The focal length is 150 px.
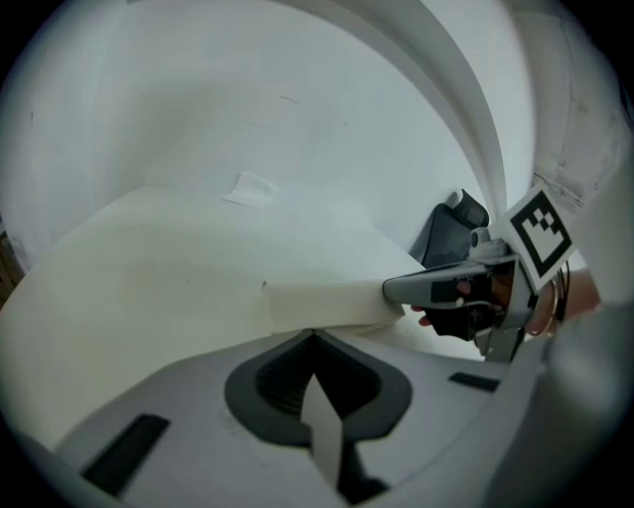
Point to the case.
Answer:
(327,302)

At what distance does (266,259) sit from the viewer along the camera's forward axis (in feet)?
0.709

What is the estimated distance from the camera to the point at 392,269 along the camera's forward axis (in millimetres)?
331

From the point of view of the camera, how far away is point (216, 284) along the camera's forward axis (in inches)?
5.83

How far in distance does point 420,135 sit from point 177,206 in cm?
79.8

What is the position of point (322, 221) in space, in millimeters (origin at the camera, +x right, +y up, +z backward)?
(14, 92, -427)

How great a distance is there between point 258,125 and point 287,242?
0.313 meters

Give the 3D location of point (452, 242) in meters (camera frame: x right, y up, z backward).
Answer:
(0.841, 0.070, -0.772)

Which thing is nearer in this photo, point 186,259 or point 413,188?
point 186,259

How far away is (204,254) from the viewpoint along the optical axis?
176 millimetres

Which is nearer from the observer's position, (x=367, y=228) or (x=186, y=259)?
(x=186, y=259)

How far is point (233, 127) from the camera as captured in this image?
0.283m

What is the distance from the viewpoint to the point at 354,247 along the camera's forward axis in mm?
357

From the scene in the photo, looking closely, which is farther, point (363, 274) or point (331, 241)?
point (331, 241)

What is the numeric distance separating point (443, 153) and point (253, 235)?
0.875 meters

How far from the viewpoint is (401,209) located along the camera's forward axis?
636 millimetres

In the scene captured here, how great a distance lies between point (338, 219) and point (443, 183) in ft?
2.184

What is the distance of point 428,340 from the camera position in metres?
0.174
